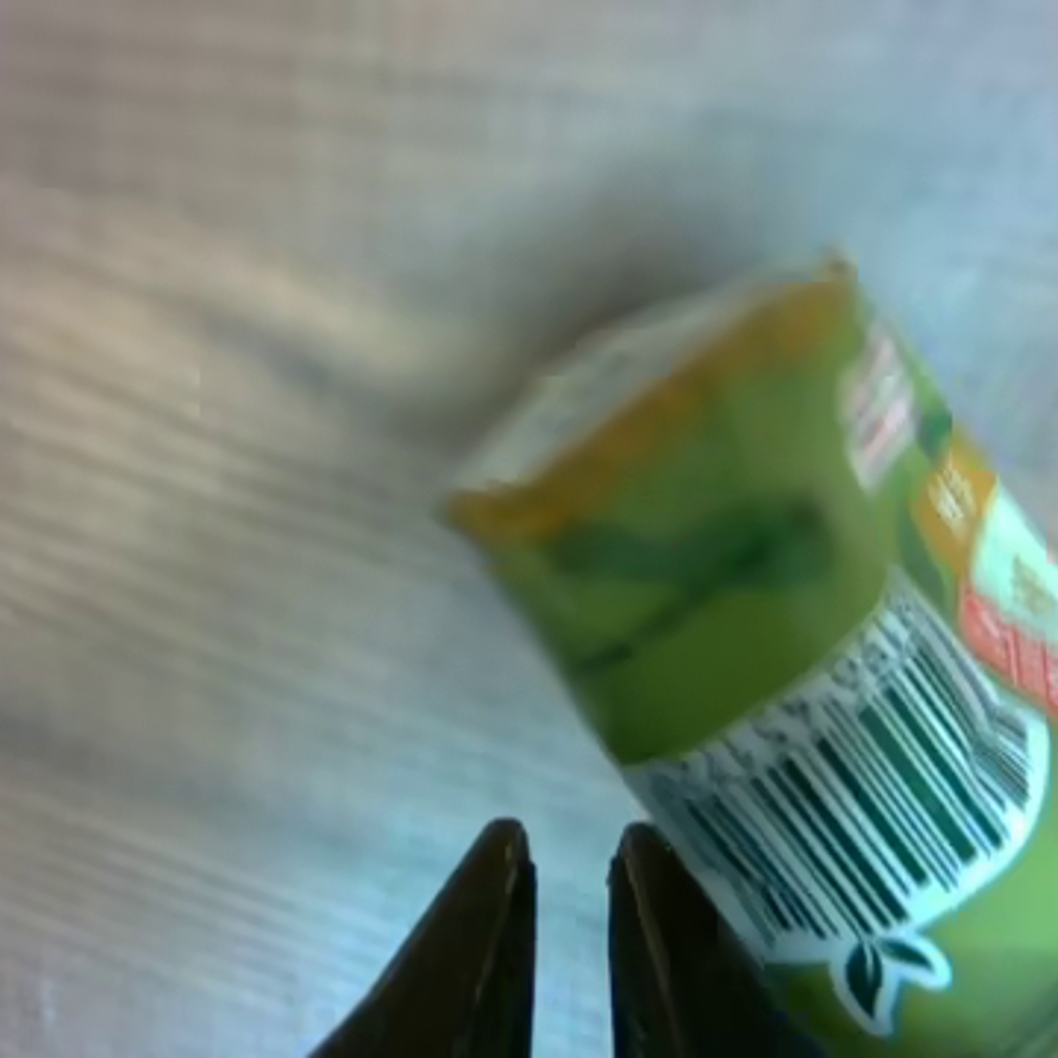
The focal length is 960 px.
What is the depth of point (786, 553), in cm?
8.1
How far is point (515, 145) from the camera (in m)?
0.123
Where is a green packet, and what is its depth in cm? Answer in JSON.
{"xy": [886, 721], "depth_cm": 8.0}
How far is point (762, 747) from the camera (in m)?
0.080
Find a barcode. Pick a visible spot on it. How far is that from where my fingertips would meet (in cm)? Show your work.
Where the fingertips would meet: pixel (565, 875), depth ≈ 9.5 cm
Barcode: pixel (853, 809), depth ≈ 7.9 cm
Forward = object depth − fingertip depth = 7.9 − 9.5 = -1.6 cm
Right of the fingertips ≈ 2.4 cm
Down from the fingertips ≈ -1.1 cm
Distance = √(forward² + right² + down²) = √((-1.6)² + 2.4² + (-1.1)²) = 3.1 cm
